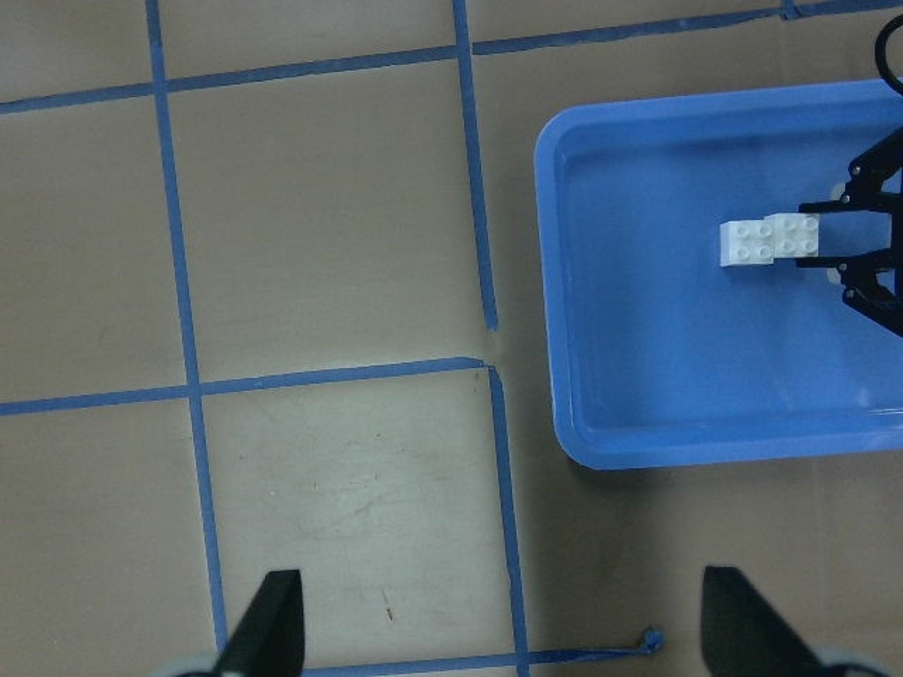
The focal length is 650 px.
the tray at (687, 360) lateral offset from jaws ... Right by 6.4 inches.
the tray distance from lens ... 19.8 inches.
